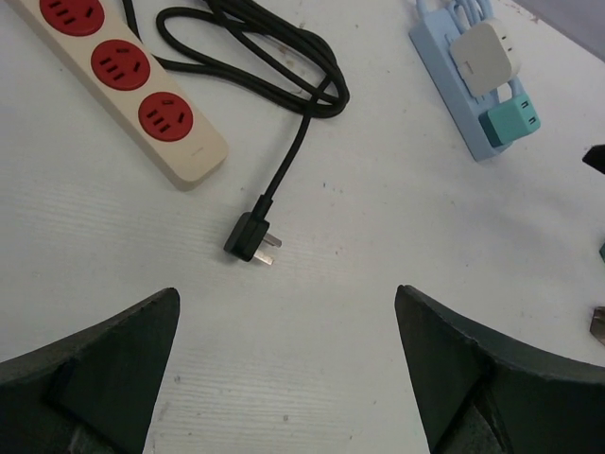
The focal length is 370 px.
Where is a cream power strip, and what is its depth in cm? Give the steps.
Position in the image: (87, 33)
Opposite edges: (96, 97), (147, 51)
Size in pixels = sqrt((147 - 96)^2 + (97 - 51)^2) = 69 px
Physical size: about 4.9 cm
Distance = focal length * physical size / size in pixels = 370 * 4.9 / 69 = 26.3 cm
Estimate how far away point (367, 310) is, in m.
0.337
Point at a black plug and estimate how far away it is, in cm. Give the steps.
Position in the image: (250, 231)
Opposite edges: (239, 220), (281, 243)
Size in pixels = sqrt((281 - 239)^2 + (243 - 220)^2) = 48 px
Physical size: about 3.8 cm
Distance = focal length * physical size / size in pixels = 370 * 3.8 / 48 = 29.3 cm
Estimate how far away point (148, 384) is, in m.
0.118
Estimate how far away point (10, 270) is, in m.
0.234
